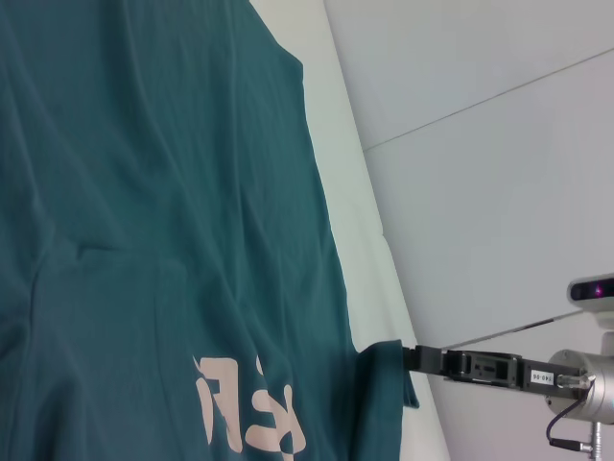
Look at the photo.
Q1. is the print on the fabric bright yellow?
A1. no, the print is a pale cream or off-white colour.

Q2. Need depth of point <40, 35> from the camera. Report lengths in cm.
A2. 29cm

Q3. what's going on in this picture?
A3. a dark teal piece of clothing with pale printing is spread on a white surface, with a robot gripper at its edge on the right.

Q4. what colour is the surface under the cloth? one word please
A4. white

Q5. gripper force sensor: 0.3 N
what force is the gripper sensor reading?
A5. the gripper force sensor reads 0.3 N.

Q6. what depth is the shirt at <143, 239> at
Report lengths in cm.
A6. 30cm

